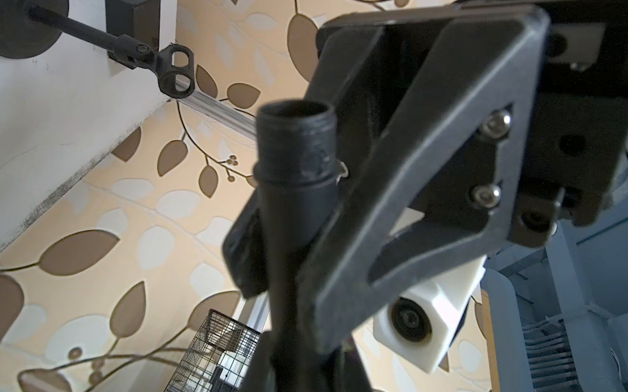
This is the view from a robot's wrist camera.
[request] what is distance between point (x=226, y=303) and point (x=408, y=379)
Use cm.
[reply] 37cm
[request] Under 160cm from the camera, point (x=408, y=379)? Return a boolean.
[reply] True
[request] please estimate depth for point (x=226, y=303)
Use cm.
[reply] 60cm
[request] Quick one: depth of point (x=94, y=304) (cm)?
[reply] 52cm
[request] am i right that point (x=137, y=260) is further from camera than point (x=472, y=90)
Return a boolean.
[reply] True
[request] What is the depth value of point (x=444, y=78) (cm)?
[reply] 8cm
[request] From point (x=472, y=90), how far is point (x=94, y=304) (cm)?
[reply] 63cm
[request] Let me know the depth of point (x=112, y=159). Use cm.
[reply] 65cm
